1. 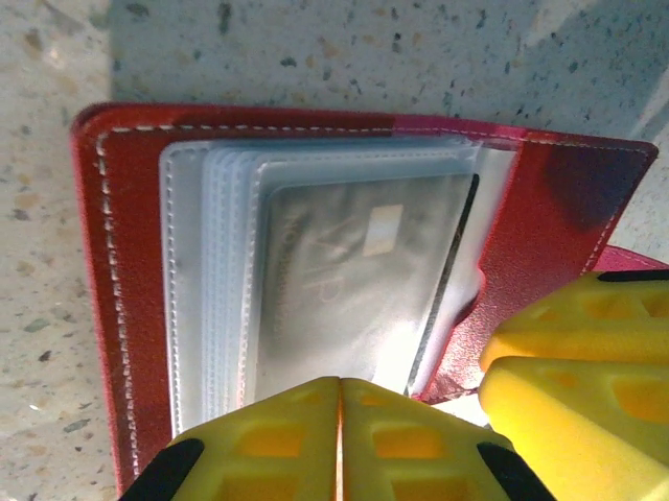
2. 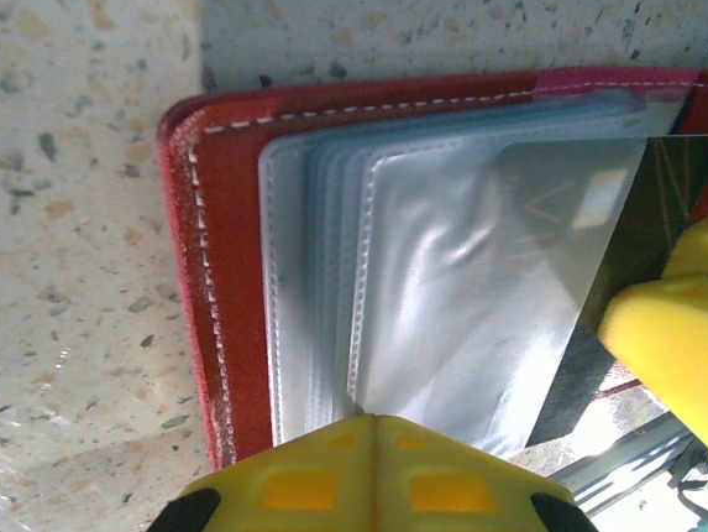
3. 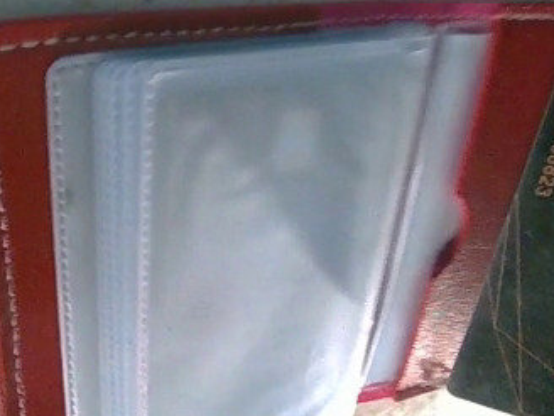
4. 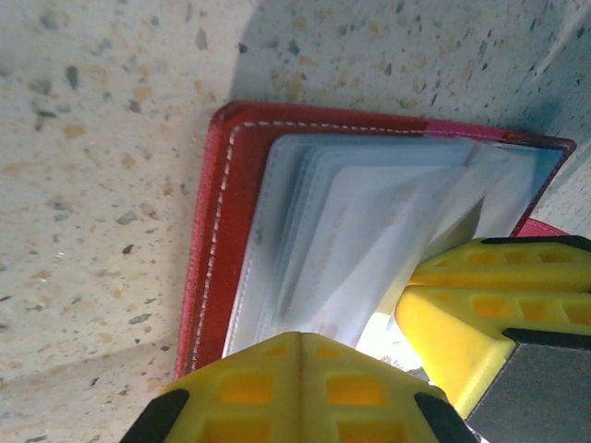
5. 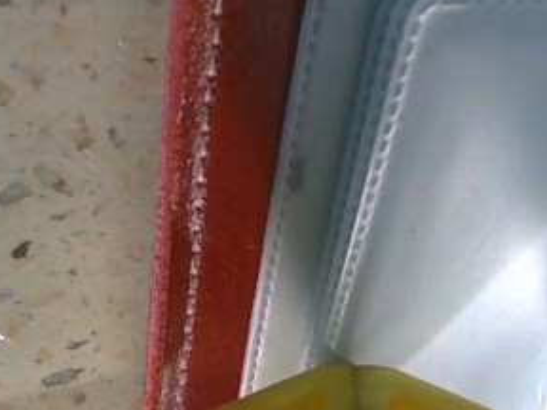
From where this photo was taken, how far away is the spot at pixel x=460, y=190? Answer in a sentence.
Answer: The camera is separated from the spot at pixel x=460, y=190 by 3 in.
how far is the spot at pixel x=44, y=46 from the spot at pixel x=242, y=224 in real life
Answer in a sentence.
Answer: The estimated distance from the spot at pixel x=44, y=46 to the spot at pixel x=242, y=224 is 1 in.
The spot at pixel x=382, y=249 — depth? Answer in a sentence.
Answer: The spot at pixel x=382, y=249 lies at roughly 3 in from the camera.
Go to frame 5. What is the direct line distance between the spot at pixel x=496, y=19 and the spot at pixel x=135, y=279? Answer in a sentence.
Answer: The 3D distance between the spot at pixel x=496, y=19 and the spot at pixel x=135, y=279 comes to 2 in.
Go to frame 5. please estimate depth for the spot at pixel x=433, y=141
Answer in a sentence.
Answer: The image puts the spot at pixel x=433, y=141 at a depth of 3 in.
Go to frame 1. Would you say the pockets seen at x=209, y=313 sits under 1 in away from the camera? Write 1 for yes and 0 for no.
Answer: 0
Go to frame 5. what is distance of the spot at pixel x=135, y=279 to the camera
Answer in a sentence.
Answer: The depth at the spot at pixel x=135, y=279 is 3 in.
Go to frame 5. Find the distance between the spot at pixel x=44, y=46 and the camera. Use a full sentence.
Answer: The distance from the camera to the spot at pixel x=44, y=46 comes out to 3 in.
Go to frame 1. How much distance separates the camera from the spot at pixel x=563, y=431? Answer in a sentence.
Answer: Measured from the camera, the spot at pixel x=563, y=431 is 3 in away.
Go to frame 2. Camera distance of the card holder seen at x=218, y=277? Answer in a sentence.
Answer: From the lens, the card holder seen at x=218, y=277 is about 3 in away.
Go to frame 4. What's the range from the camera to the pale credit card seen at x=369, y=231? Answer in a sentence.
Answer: Looking through the camera, the pale credit card seen at x=369, y=231 is about 4 in away.
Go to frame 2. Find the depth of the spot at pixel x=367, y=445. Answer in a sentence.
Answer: Relative to the camera, the spot at pixel x=367, y=445 sits at a depth of 3 in.
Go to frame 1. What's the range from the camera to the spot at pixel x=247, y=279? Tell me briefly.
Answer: The spot at pixel x=247, y=279 sits 3 in from the camera.
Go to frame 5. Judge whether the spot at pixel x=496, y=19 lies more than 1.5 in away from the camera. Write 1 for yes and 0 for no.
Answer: 1
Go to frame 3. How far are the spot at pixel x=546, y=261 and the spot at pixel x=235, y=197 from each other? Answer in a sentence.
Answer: The Euclidean distance from the spot at pixel x=546, y=261 to the spot at pixel x=235, y=197 measures 3 in.
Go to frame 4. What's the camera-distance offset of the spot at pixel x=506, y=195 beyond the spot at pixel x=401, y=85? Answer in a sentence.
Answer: Along the viewing axis, the spot at pixel x=506, y=195 lies beyond the spot at pixel x=401, y=85 by 2 in.
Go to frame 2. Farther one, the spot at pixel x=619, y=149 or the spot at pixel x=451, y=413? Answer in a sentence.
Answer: Measured from the camera, the farther of the spot at pixel x=619, y=149 and the spot at pixel x=451, y=413 is the spot at pixel x=451, y=413.
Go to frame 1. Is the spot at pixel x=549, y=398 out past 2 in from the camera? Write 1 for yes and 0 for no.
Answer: 1
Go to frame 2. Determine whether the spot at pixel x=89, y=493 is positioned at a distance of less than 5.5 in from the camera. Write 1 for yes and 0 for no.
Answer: 1
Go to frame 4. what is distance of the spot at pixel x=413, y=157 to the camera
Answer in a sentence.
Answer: The spot at pixel x=413, y=157 lies at roughly 3 in from the camera.
